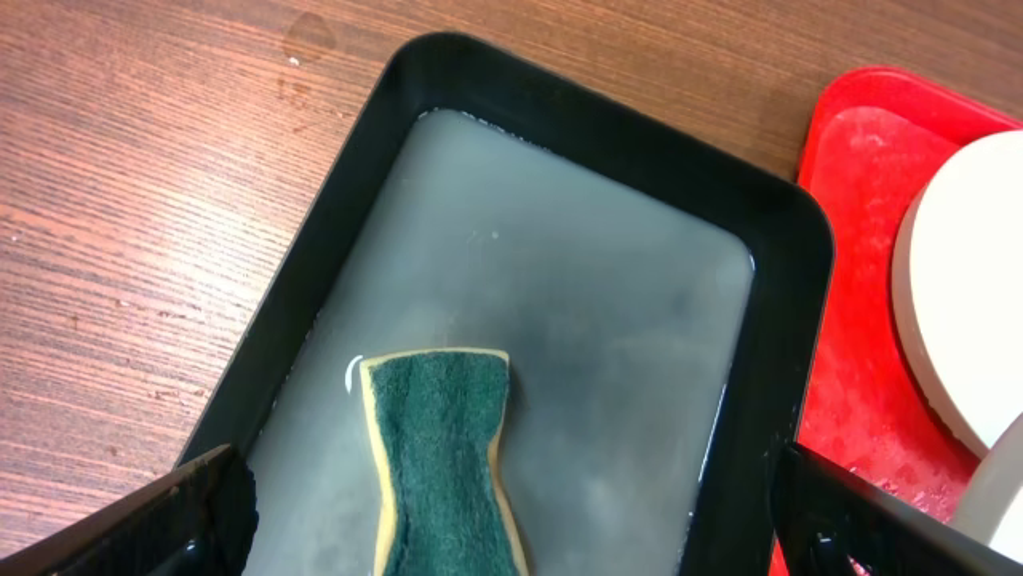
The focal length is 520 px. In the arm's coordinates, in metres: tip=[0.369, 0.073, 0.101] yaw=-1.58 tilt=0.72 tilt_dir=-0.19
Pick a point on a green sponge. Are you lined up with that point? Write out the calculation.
Green sponge: at (440, 464)
Where the gripper would land if lowered vertically: (470, 448)
Gap right in the image ≈ -0.010 m
Gap up in the image ≈ -0.005 m
Image right, in the arm's axes = (cos(yaw), sin(yaw)) = (cos(-1.58), sin(-1.58)) = (-0.009, -1.000)
Image up, in the arm's axes = (-sin(yaw), cos(yaw)) = (1.000, -0.009)
Move = gap right * image right + gap up * image up = -0.010 * (-0.009, -1.000) + (-0.005) * (1.000, -0.009) = (-0.005, 0.010) m
Goal = tip + move = (0.369, 0.073) + (-0.005, 0.010) = (0.364, 0.083) m
Length of the move = sqrt((-0.005)^2 + 0.010^2) = 0.011 m
Lined up (within 0.02 m)? 0.011 < 0.02, so yes
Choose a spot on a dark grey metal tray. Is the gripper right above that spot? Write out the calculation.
Dark grey metal tray: at (608, 144)
Where the gripper would land if lowered vertically: (470, 448)
Gap right in the image ≈ 0.055 m
Gap up in the image ≈ 0.124 m
Image right, in the arm's axes = (cos(yaw), sin(yaw)) = (cos(-1.58), sin(-1.58)) = (-0.009, -1.000)
Image up, in the arm's axes = (-sin(yaw), cos(yaw)) = (1.000, -0.009)
Move = gap right * image right + gap up * image up = 0.055 * (-0.009, -1.000) + 0.124 * (1.000, -0.009) = (0.124, -0.056) m
Goal = tip + move = (0.369, 0.073) + (0.124, -0.056) = (0.493, 0.017) m
Length of the move = sqrt(0.124^2 + (-0.056)^2) = 0.136 m
Lined up (within 0.02 m)? 0.136 >= 0.02, so no
